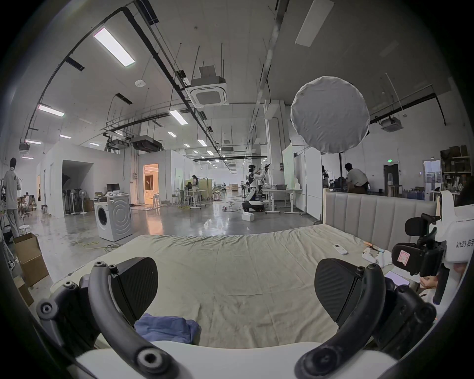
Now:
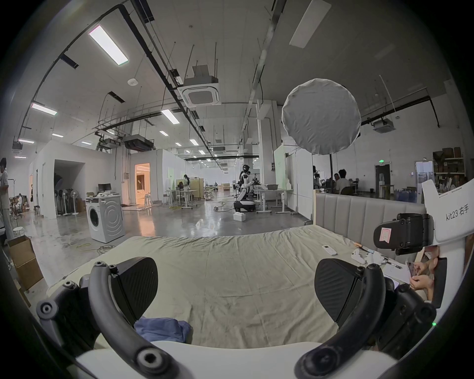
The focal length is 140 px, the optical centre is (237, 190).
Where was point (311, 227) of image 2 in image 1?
[321, 227]
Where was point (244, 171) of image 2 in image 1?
[252, 171]
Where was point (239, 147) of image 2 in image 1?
[247, 148]
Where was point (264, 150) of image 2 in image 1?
[272, 150]
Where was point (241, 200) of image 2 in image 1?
[249, 200]
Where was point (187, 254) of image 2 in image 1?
[196, 252]
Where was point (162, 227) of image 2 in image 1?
[171, 226]
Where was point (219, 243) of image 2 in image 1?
[228, 242]
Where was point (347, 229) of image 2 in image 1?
[358, 229]
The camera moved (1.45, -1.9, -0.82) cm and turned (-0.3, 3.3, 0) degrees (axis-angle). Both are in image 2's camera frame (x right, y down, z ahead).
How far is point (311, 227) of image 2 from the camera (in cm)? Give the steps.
Same point in image 1: (321, 227)
Lens distortion: too large to triangulate
Depth ≈ 127.9 cm
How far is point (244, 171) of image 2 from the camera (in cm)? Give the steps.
Same point in image 1: (252, 171)
Lens distortion: small
Without the rotation = (252, 171) rotated by (0.3, -3.3, 0) degrees = (244, 170)
Disparity in y = 170 - 171 = -1 px, too small to triangulate
Depth ≈ 482.9 cm
